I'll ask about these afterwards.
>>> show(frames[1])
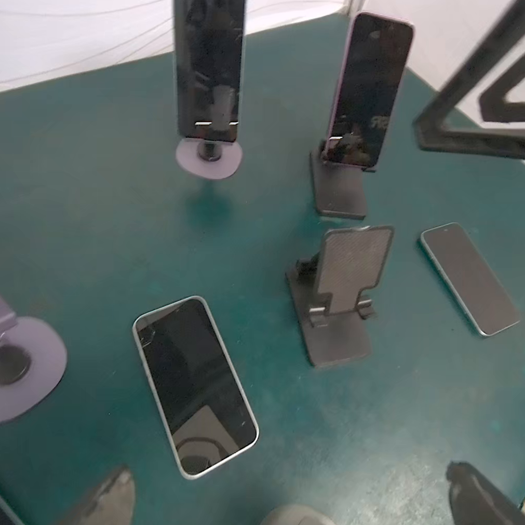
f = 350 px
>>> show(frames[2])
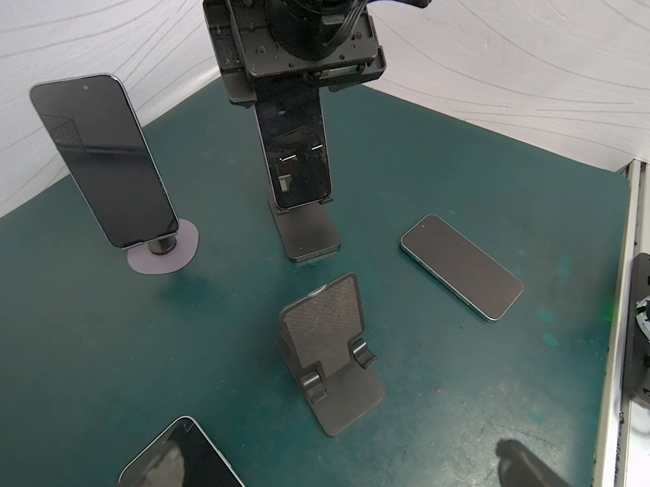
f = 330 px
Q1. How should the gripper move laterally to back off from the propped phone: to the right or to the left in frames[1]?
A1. left

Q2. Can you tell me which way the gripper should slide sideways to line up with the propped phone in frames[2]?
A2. left

